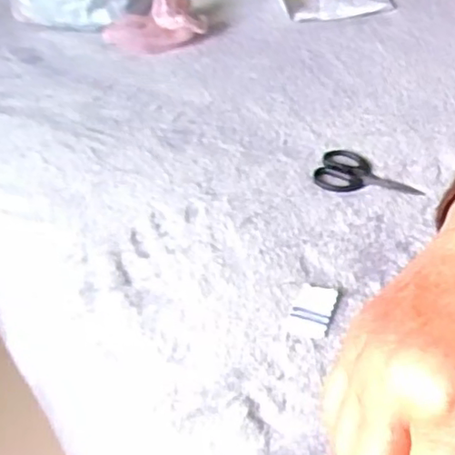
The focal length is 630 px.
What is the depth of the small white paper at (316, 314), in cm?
54.7
